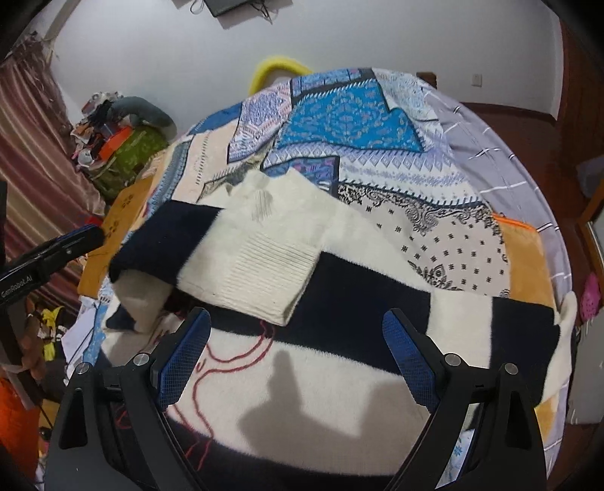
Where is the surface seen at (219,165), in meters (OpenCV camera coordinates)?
(-0.191, -0.215, 0.545)

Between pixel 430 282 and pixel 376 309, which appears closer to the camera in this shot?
pixel 376 309

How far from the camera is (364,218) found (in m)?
0.238

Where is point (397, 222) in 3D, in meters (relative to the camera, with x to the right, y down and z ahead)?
(0.116, -0.032, 0.246)

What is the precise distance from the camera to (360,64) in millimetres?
999

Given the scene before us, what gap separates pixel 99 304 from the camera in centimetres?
38.9

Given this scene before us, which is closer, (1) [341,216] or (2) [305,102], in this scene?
(1) [341,216]

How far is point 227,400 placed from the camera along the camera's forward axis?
0.146 m

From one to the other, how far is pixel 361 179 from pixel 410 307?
0.557 ft

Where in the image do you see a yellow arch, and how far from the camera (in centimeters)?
(279, 64), 103.5 centimeters

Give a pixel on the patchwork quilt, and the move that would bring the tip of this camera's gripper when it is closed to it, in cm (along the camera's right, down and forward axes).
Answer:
(340, 117), offset (9.4, -31.7, 30.1)

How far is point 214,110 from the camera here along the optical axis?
1343 mm

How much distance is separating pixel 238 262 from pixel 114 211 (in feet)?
3.053

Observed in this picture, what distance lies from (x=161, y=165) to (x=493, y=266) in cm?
89.6

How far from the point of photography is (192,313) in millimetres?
101

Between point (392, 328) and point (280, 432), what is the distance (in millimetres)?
107

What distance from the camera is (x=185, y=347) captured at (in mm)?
81

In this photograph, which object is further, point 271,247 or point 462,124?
point 462,124

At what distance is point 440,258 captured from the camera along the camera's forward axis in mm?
229
